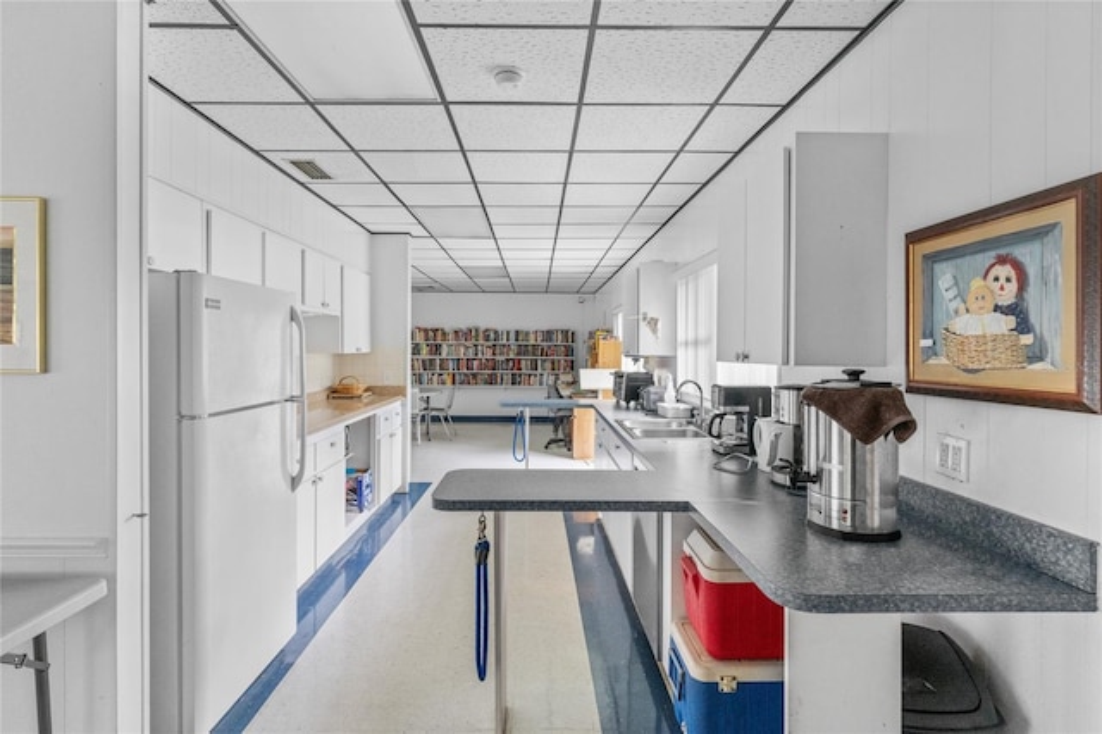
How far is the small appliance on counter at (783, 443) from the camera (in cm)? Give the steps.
Edge pixels: (782, 385), (786, 488)
True size ≈ 38.0 cm
Size in the image = √((786 - 782)² + (488 - 385)²) = 103 px
Focal length ≈ 600 px
Distance from the camera = focal length × true size / size in the image = 600 × 38.0 / 103 = 221.4 cm
